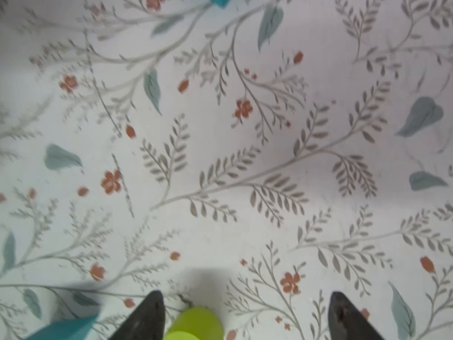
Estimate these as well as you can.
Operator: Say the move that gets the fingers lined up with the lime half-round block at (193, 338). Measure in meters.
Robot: 0.030 to the left and 0.054 down
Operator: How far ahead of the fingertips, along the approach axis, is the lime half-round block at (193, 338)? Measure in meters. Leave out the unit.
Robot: 0.021
